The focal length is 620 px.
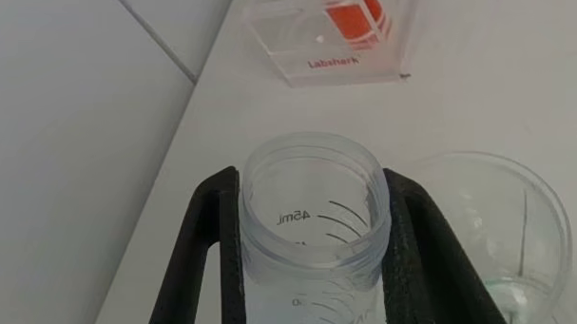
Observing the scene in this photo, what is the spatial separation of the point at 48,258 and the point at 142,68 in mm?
162

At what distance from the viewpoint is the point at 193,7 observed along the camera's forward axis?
1.703 feet

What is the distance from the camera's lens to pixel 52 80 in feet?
1.318

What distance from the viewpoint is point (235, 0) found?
21.57 inches

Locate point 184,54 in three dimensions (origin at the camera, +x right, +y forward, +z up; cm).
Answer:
(-8.6, 50.9, 8.8)

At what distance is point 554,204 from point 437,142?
79mm

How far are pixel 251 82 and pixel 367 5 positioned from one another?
136mm

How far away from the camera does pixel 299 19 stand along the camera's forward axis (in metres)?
0.387

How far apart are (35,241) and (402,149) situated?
0.789 feet

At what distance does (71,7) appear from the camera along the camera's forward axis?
0.416 m

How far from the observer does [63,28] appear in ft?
1.344

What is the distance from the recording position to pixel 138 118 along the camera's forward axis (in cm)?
46.7

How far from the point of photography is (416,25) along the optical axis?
423 millimetres

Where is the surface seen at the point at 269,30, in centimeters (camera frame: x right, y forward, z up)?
(-1.3, 40.3, 8.4)

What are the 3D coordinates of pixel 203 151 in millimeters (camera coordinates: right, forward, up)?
(-65, 468, 7)

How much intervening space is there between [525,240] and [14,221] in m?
0.298

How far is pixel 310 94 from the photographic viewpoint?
1.443 feet
